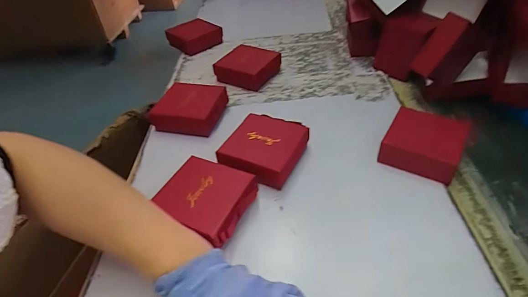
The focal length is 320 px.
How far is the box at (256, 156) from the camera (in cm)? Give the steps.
Opposite edges: (234, 130), (297, 162)
Physical size ~ 9.1 cm
Size in pixels = sqrt((297 - 234)**2 + (162 - 130)**2) = 71 px
Distance from the camera = focal length * physical size / size in pixels = 320 * 9.1 / 71 = 41.0 cm
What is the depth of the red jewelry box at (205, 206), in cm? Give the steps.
Opposite edges: (164, 184), (232, 233)
Physical size ~ 9.5 cm
Size in pixels = sqrt((232 - 164)**2 + (233 - 184)**2) = 84 px
Distance from the camera = focal length * physical size / size in pixels = 320 * 9.5 / 84 = 36.2 cm
